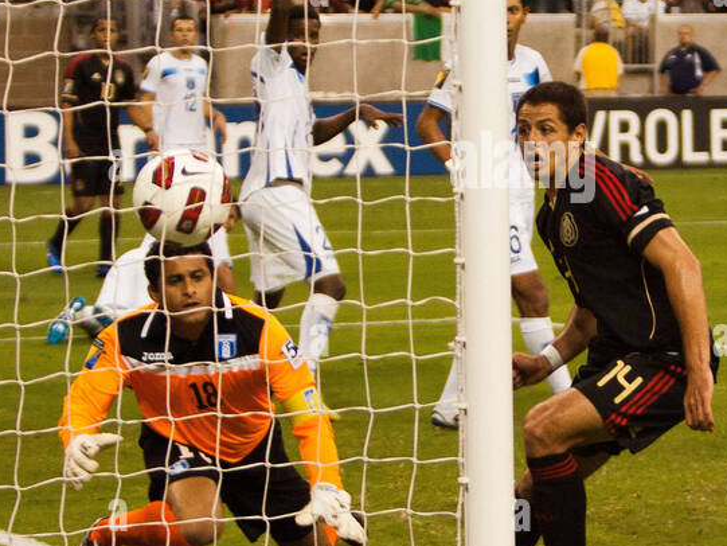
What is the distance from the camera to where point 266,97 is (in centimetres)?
981

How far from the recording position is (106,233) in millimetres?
14476

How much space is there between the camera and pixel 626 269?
6351mm

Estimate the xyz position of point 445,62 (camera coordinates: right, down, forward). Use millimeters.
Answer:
(379, -974, 9097)

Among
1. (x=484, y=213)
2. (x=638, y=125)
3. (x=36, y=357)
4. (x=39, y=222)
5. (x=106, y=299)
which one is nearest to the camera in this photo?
(x=484, y=213)

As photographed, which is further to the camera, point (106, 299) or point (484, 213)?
point (106, 299)

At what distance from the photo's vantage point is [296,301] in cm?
1243

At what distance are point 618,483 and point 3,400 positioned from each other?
4.01 meters

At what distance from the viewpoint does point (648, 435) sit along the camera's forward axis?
246 inches

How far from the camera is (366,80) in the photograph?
19822mm

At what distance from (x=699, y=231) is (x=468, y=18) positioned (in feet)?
41.7

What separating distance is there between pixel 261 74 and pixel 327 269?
114cm

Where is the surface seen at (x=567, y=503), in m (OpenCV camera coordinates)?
(0.65, 0.73, 6.23)

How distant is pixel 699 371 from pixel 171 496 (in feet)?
6.12

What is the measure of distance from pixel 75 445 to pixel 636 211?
1863 millimetres

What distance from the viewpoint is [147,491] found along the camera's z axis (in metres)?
8.35

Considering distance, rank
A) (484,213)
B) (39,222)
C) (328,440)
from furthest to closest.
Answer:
(39,222)
(328,440)
(484,213)

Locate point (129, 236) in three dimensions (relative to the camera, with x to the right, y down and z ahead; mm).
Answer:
(-2137, -342, 18292)

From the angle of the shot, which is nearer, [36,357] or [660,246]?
[660,246]

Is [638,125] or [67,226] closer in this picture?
[67,226]

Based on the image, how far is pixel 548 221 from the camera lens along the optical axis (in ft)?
21.1

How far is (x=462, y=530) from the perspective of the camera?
6.09 metres

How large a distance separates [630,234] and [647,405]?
54cm
